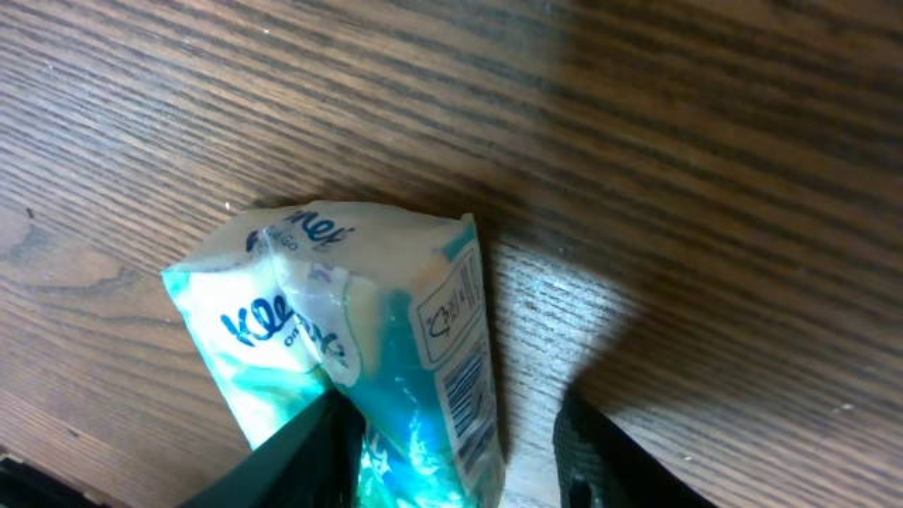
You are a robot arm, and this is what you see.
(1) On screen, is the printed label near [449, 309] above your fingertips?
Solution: Yes.
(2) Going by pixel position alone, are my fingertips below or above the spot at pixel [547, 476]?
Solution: In the image, the fingertips are above the spot at pixel [547, 476].
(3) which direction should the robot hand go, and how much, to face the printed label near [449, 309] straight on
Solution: 0.0 centimeters to the right and 3.3 centimeters up.
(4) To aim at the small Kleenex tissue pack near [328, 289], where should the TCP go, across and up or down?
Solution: Slide 1.7 centimeters to the left and 3.8 centimeters up.
